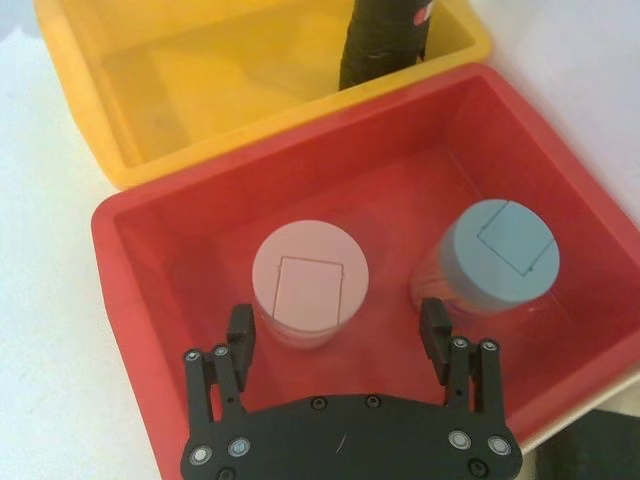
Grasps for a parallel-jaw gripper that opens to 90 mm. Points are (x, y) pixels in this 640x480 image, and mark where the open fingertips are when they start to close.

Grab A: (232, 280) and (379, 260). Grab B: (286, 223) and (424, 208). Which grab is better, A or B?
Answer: A

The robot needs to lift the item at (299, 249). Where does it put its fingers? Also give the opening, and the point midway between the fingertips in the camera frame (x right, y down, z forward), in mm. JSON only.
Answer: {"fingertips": [[237, 287], [382, 293]], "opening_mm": 70, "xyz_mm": [-6, 25, 190]}

